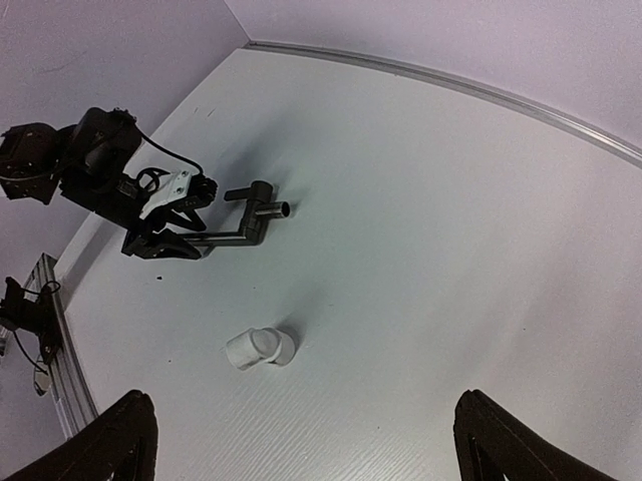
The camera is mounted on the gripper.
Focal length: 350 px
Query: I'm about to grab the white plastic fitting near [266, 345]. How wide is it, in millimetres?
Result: 31 mm
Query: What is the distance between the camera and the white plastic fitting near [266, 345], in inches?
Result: 12.5 in
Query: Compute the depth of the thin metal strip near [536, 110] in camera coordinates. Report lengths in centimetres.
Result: 36.2 cm
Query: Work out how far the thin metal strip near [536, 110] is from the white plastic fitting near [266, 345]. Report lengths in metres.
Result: 0.429 m
